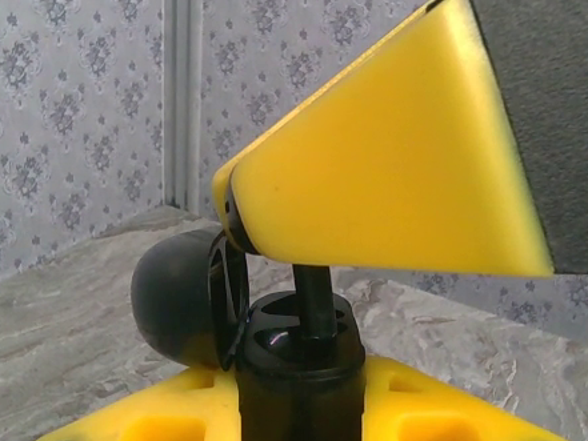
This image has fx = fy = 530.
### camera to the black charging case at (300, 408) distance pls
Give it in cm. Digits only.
7.3

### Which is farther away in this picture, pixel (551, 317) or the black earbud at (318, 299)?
pixel (551, 317)

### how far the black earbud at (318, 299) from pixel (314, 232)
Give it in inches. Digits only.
0.5

